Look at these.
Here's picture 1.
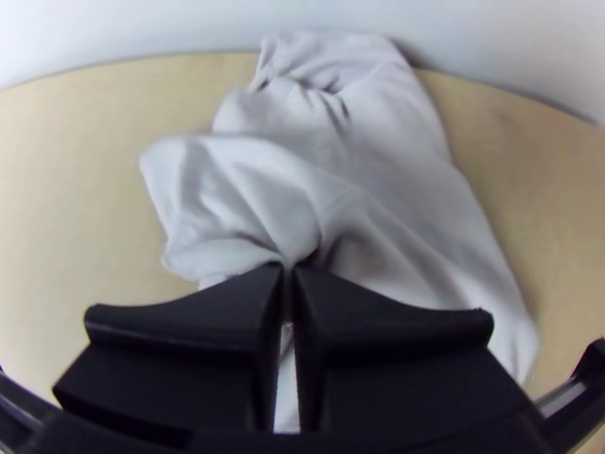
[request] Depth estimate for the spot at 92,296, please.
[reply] Its depth is about 18.8 centimetres.
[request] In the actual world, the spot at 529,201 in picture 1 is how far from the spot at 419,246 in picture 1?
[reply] I'd say 14.3 centimetres.
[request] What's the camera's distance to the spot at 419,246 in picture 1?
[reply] The spot at 419,246 in picture 1 sits about 17.3 centimetres away.
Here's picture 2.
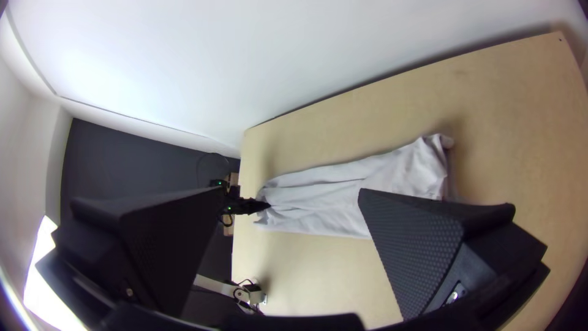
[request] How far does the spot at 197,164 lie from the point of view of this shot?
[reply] Around 176.3 centimetres.
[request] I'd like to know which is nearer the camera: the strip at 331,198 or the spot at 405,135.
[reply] The spot at 405,135 is closer.
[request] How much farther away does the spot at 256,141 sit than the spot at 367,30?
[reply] 51.5 centimetres behind.
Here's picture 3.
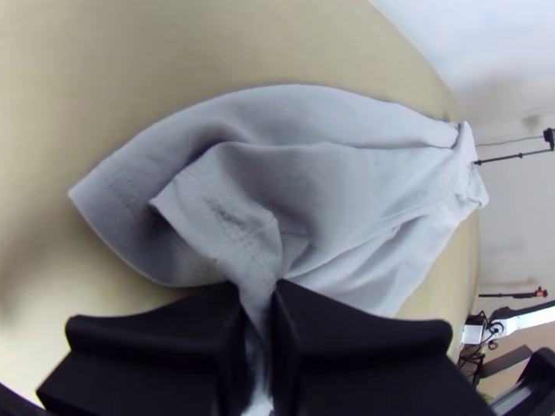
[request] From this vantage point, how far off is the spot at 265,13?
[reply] Looks like 14.2 centimetres.
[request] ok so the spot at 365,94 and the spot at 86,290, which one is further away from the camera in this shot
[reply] The spot at 365,94.
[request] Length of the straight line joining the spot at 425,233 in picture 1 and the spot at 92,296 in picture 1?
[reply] Close to 25.9 centimetres.
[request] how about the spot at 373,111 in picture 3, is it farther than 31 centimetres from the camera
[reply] no
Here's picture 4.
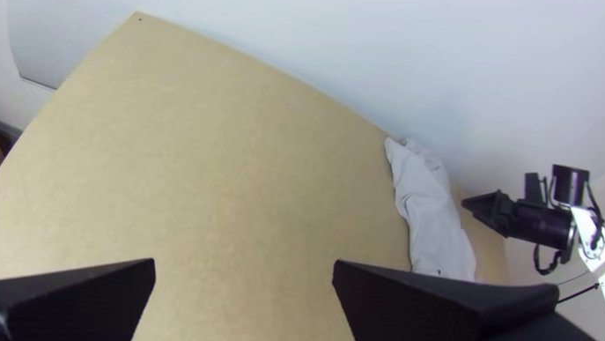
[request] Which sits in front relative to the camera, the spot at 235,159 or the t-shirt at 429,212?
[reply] The spot at 235,159, I think.
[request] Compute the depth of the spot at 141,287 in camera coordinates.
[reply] Approximately 8.5 centimetres.
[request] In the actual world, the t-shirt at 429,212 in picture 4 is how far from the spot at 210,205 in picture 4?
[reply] About 44.1 centimetres, straight-line.
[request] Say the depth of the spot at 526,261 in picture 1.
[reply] I'd estimate 19.5 centimetres.
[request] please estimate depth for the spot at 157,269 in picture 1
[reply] The depth is 19.5 centimetres.
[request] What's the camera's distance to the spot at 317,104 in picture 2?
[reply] I'd estimate 61.9 centimetres.
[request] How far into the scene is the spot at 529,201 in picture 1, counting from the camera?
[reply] The camera is 20.6 centimetres from the spot at 529,201 in picture 1.
